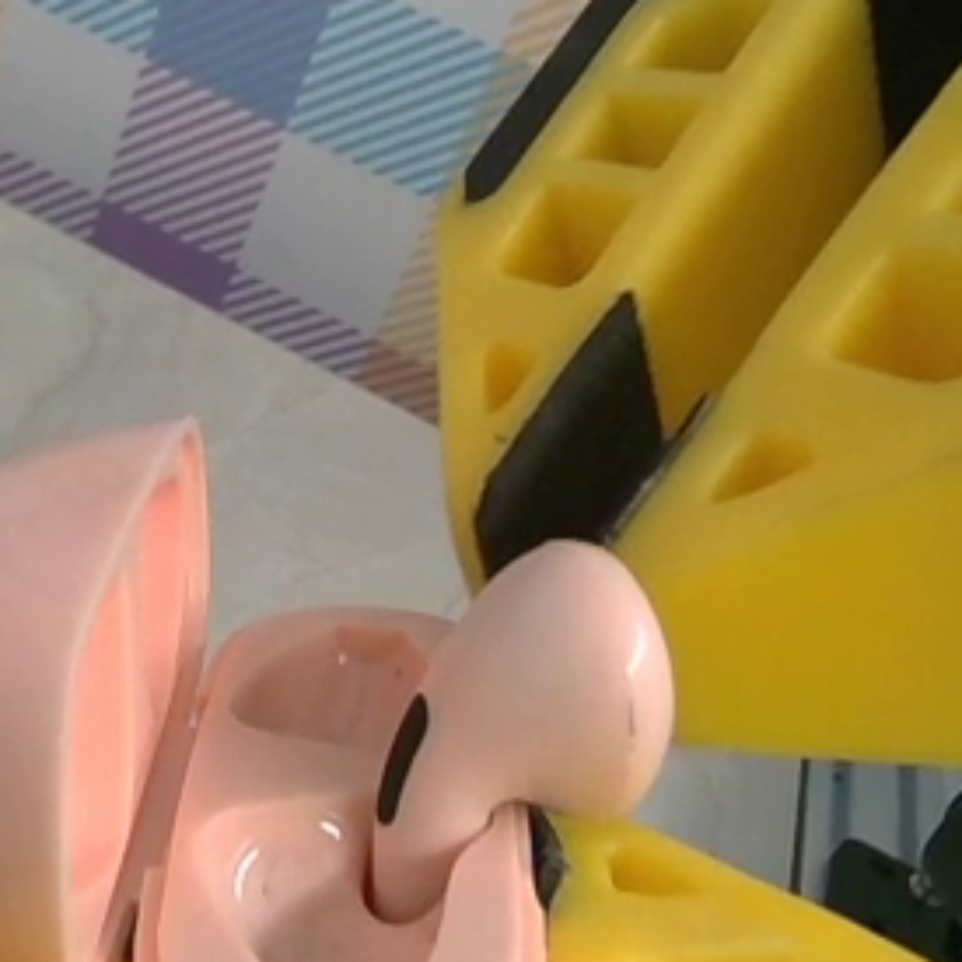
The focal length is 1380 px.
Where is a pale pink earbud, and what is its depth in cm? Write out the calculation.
Location: (543, 708)
Edge pixels: (384, 779), (662, 640)
Apparent span = √((662 - 384)² + (779 - 640)²) = 311 px
Actual span ≈ 1.7 cm
Distance from the camera = focal length × actual span / apparent span = 1380 × 1.7 / 311 = 7.5 cm
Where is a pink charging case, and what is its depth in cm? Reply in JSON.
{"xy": [54, 788], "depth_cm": 5.9}
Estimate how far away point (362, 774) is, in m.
0.078
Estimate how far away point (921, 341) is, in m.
0.092
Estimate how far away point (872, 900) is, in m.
0.508
